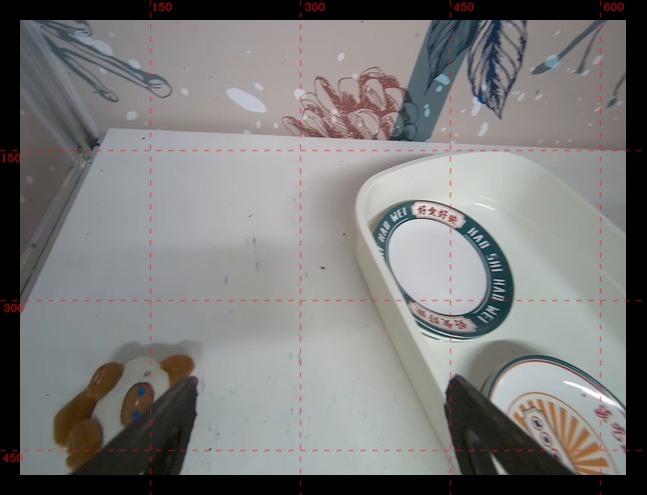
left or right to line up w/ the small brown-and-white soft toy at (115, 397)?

left

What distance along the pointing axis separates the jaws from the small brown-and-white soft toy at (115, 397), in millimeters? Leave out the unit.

74

